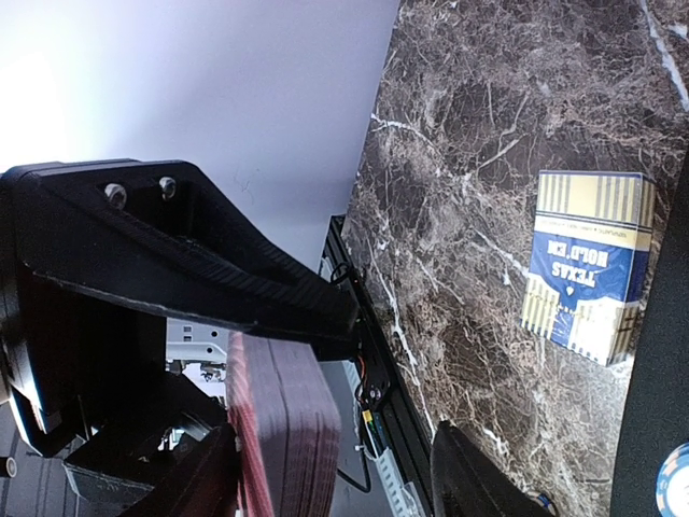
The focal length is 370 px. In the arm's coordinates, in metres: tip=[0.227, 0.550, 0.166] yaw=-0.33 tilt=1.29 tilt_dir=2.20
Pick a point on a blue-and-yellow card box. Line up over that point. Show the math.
Blue-and-yellow card box: at (587, 265)
Where the gripper would land: (619, 373)
Gap right in the picture ≈ -0.006 m
Gap up in the picture ≈ 0.056 m
Picture right, in the arm's axes = (cos(yaw), sin(yaw)) = (cos(-0.33), sin(-0.33)) = (0.946, -0.324)
Picture up, in the arm's axes = (-sin(yaw), cos(yaw)) = (0.324, 0.946)
Move = gap right · picture right + gap up · picture up = -0.006 · (0.946, -0.324) + 0.056 · (0.324, 0.946) = (0.012, 0.055) m
Target = tip + move = (0.227, 0.550) + (0.012, 0.055) = (0.239, 0.605) m
Distance to move = √(0.012² + 0.055²) = 0.056 m
Lined up to begin with (within 0.02 m)? 0.056 ≥ 0.02, so no
